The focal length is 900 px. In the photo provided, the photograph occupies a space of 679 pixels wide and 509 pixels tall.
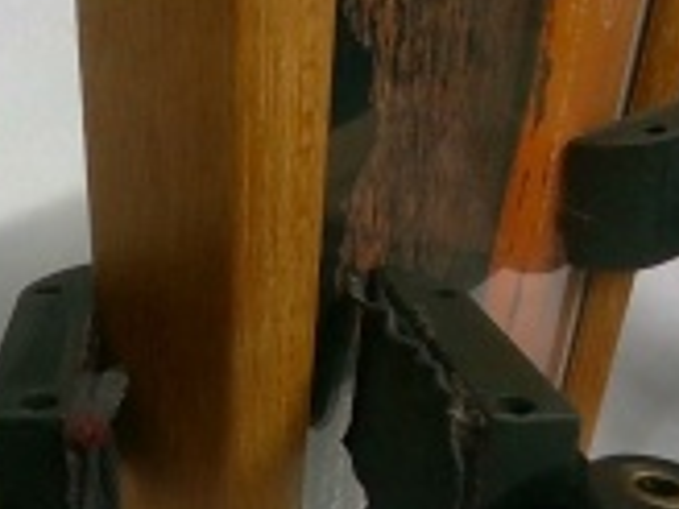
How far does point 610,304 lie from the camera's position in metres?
0.189

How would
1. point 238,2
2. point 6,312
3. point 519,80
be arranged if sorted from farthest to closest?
point 6,312 > point 519,80 > point 238,2

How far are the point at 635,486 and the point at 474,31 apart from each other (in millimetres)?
55

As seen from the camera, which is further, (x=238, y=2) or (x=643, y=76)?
(x=643, y=76)

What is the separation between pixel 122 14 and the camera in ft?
0.244

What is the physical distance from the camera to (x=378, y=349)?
0.299 feet

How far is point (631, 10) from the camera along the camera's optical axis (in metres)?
0.155

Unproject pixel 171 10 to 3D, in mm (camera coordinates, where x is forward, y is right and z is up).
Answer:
(71, -13, 19)

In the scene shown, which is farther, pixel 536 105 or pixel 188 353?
pixel 536 105

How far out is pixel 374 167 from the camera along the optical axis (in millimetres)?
96

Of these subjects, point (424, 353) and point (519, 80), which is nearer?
point (424, 353)

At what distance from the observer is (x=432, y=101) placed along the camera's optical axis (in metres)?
0.103

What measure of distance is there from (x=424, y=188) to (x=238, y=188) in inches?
1.52

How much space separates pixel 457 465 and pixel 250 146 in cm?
3.1

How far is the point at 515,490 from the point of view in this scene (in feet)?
0.250

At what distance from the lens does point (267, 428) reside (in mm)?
84

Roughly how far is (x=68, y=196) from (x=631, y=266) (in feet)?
0.510

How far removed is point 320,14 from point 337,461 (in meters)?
0.052

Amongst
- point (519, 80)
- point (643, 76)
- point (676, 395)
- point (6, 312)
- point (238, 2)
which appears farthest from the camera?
point (676, 395)

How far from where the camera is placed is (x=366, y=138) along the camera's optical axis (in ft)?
0.305

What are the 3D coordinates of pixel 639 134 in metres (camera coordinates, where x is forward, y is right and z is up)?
(0.144, 0.042, 0.017)

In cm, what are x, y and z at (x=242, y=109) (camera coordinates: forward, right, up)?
(7.0, -0.8, 1.1)

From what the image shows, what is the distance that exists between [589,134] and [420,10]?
0.177 ft
